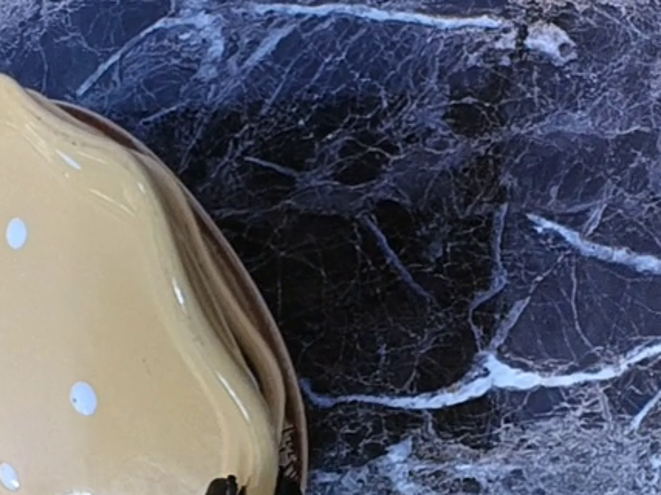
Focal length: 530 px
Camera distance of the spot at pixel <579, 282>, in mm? 149 mm
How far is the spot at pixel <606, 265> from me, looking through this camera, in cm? 14.8 cm
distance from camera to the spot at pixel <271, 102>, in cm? 15.9 cm
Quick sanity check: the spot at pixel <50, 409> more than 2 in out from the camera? yes
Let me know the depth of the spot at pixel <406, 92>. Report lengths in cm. 15.5 cm
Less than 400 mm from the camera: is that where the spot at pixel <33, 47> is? yes
